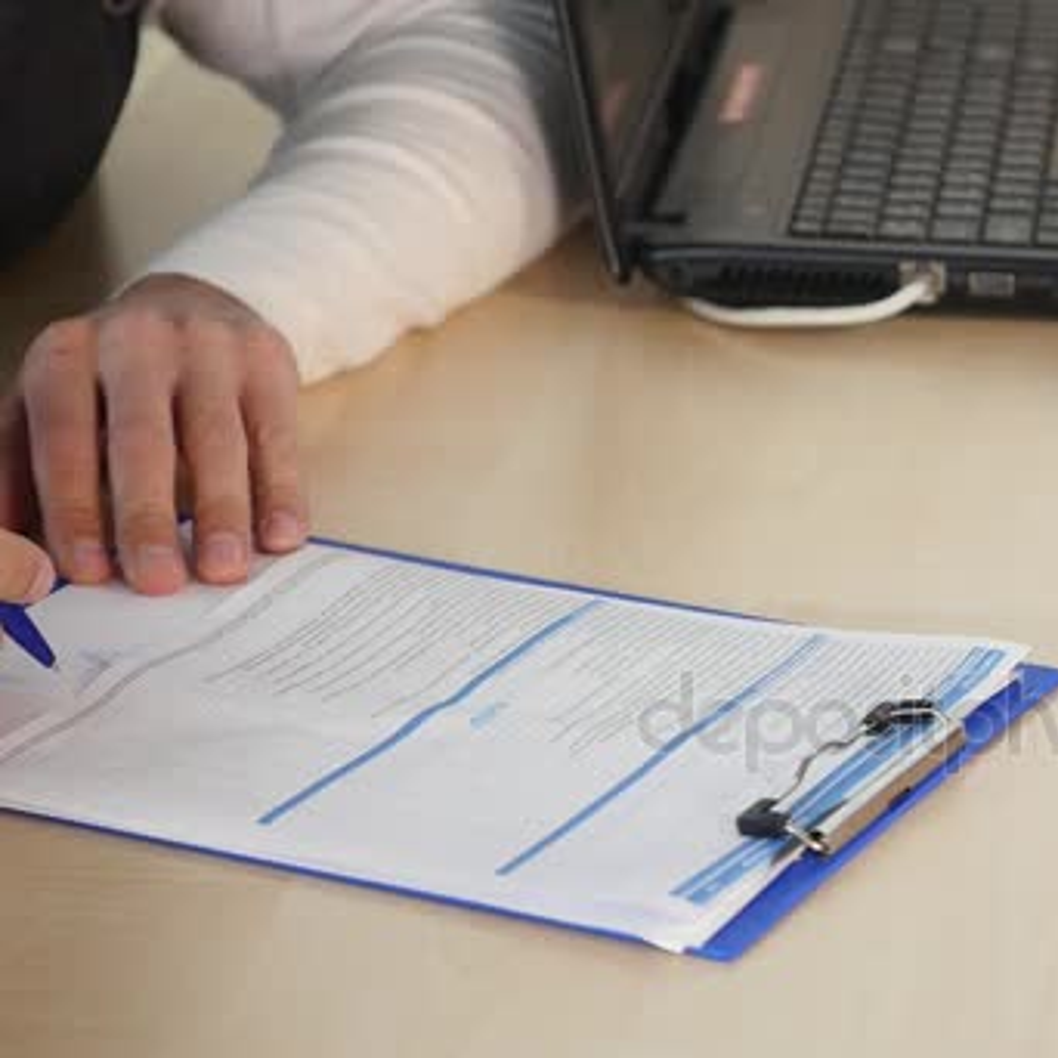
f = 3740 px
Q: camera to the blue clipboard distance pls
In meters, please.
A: 1.08 metres
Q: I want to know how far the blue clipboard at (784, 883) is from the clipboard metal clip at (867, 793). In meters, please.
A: 0.04 metres
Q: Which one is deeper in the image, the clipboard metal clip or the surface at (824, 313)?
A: the surface at (824, 313)
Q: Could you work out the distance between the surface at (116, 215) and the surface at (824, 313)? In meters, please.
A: 0.32 metres
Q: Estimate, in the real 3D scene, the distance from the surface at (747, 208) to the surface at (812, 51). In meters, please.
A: 0.14 metres
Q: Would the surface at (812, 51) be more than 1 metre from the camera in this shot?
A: yep
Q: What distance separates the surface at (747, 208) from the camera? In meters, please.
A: 1.41 metres
